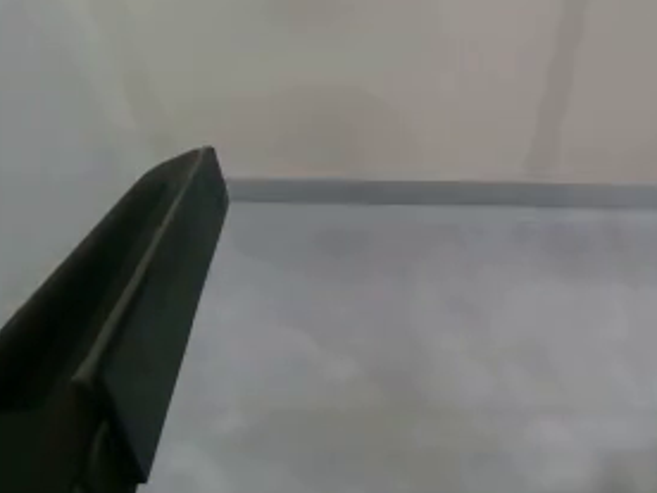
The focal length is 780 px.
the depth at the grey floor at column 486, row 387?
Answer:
86.1 cm
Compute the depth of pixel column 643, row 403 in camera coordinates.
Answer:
82.9 cm
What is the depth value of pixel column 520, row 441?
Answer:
81.8 cm
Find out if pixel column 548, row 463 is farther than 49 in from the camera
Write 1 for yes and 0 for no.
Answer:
0
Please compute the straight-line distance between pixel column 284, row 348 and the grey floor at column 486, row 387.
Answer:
23.6 cm
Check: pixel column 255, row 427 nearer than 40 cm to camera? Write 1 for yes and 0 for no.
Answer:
0
